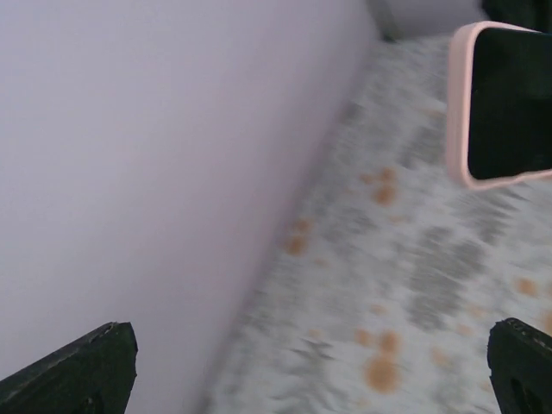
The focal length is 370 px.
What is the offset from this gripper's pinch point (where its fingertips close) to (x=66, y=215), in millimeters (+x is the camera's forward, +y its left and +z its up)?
(346, 246, 25)

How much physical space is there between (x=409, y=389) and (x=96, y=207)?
1.458ft

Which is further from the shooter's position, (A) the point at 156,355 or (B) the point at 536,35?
(A) the point at 156,355

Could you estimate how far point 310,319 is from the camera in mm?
584

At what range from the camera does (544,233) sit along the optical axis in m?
0.450

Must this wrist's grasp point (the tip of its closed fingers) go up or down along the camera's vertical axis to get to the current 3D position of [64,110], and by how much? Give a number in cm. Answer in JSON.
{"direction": "up", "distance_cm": 13.9}

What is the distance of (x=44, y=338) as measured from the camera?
448 mm

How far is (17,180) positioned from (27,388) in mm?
410

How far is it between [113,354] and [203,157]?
484mm

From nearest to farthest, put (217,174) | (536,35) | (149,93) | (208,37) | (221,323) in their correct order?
(536,35), (149,93), (208,37), (217,174), (221,323)

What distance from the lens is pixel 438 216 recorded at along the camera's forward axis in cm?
54.4

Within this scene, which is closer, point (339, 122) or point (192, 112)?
point (192, 112)

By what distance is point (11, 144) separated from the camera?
1.292 ft

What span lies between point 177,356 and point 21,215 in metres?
0.305

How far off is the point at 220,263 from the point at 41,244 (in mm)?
255

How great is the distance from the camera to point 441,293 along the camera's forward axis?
48.8 cm

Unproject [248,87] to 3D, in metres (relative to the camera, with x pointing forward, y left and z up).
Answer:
(0.592, 0.042, 0.188)

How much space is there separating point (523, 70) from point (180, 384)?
61.2 centimetres

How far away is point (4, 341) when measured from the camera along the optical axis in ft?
1.378

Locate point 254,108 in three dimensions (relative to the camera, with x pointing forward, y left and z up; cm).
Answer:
(60.8, 3.3, 16.0)

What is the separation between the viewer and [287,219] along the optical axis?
71.1 centimetres

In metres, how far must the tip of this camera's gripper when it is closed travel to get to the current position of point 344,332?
0.479

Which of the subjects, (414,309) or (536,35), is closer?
(536,35)

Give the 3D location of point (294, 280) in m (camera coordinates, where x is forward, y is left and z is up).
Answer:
(0.638, -0.033, -0.126)

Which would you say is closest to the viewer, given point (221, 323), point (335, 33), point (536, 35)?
point (536, 35)

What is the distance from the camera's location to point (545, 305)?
41.2 centimetres

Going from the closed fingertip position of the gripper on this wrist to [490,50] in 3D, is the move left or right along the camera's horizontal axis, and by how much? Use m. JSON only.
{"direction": "right", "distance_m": 0.084}
